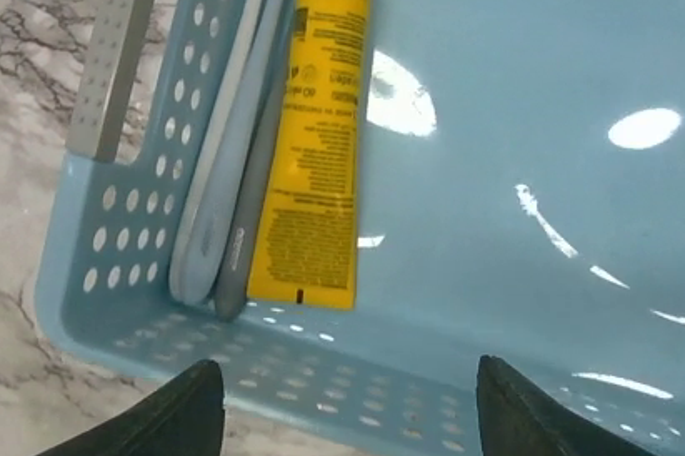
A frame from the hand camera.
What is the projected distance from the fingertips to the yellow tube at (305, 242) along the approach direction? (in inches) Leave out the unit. 4.4
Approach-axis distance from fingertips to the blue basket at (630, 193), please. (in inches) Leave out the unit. 5.1
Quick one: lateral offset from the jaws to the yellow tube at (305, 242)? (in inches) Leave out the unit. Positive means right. -0.9
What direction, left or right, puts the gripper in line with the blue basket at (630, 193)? right
